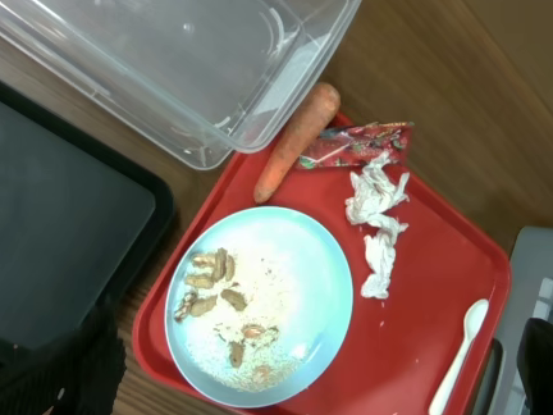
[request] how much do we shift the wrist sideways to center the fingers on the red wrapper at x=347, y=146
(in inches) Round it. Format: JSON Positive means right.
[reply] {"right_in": 1}
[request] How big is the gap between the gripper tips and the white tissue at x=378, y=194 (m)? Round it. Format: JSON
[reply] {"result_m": 0.36}
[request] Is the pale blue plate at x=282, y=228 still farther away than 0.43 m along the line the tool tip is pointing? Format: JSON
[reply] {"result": false}
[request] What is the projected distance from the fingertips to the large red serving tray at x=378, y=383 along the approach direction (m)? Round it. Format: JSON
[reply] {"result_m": 0.25}
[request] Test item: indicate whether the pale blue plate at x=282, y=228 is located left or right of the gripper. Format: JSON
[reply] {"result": "left"}
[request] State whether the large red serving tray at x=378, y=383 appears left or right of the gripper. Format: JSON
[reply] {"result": "right"}
